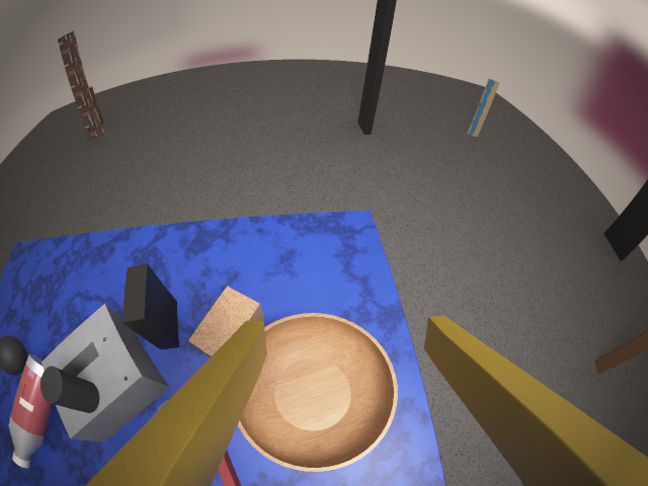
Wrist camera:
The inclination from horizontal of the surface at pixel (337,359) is 26 degrees.
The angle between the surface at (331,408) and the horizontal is 0 degrees.
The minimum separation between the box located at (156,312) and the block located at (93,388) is 20 mm.
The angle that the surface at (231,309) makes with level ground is 0 degrees.
